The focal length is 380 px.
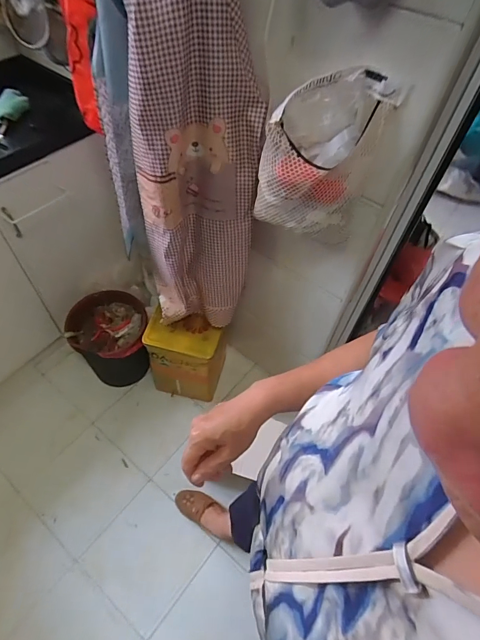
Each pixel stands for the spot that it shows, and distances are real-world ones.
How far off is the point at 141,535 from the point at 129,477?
178 mm

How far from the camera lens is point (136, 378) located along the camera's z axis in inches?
56.74

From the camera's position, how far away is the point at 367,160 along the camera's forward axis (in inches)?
26.69

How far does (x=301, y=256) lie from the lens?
87.4cm

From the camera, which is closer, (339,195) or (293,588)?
(293,588)

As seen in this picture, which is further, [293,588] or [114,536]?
[114,536]

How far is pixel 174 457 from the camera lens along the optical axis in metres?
1.274

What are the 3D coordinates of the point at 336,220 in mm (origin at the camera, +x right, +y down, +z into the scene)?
(195, -199, 763)

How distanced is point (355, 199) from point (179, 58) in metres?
0.412

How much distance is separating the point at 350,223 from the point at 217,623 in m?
1.113

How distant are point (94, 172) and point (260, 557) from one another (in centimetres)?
112.5

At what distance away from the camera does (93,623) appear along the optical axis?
1.030 metres

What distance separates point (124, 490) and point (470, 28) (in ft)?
4.583

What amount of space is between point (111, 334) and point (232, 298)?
45.8cm

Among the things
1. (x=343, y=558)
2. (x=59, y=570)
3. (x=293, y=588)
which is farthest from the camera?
(x=59, y=570)

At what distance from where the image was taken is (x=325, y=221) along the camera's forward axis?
2.498 ft

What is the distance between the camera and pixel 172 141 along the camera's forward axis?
2.504ft

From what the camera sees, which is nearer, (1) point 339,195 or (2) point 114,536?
(1) point 339,195

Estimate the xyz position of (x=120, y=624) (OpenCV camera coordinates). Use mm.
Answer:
(-326, 829, 1030)

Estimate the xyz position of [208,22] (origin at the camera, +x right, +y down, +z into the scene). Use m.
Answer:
(-0.055, -0.521, 0.661)

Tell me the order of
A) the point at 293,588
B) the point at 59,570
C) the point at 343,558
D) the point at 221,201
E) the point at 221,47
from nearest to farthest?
the point at 343,558, the point at 293,588, the point at 221,47, the point at 221,201, the point at 59,570

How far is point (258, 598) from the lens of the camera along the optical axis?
0.391 meters

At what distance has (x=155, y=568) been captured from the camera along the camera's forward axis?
3.661ft
